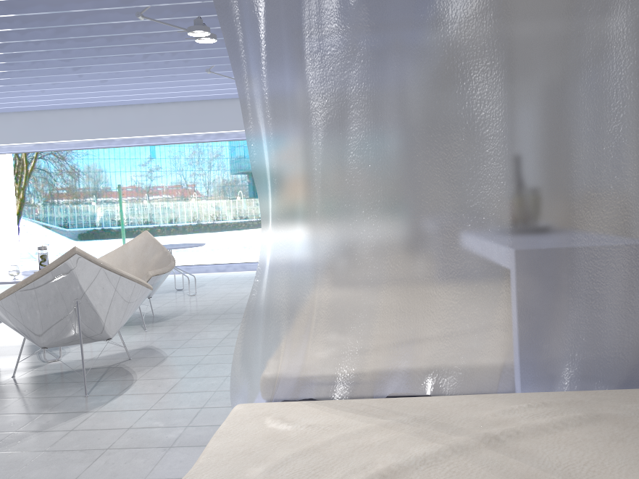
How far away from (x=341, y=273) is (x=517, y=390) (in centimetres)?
59

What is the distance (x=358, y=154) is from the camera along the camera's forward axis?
1.77 meters

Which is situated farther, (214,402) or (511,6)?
(214,402)

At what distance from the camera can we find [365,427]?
1.42m

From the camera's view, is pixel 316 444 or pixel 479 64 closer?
pixel 316 444

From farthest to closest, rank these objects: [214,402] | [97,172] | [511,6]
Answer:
[97,172] > [214,402] > [511,6]

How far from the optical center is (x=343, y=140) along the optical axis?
1.78 metres

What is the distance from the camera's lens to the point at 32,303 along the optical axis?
333 cm

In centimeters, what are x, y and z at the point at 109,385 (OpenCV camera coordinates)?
(-112, 78, 346)

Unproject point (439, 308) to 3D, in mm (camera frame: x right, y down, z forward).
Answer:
(339, 195, 1812)

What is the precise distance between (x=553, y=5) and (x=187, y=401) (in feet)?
7.65

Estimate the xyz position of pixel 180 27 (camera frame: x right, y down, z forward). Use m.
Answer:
(-1.08, -1.64, 4.96)

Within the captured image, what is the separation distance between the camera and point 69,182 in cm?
1112

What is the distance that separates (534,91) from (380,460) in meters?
1.07

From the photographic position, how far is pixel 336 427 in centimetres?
145

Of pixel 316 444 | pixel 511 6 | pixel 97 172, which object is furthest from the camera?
pixel 97 172

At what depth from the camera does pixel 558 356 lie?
179 centimetres

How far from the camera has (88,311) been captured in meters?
3.46

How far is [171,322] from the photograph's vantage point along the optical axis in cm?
531

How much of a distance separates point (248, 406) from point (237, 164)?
945 cm

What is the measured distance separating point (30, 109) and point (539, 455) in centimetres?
948

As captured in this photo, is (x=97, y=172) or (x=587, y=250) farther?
(x=97, y=172)

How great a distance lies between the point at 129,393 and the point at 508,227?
7.56 feet
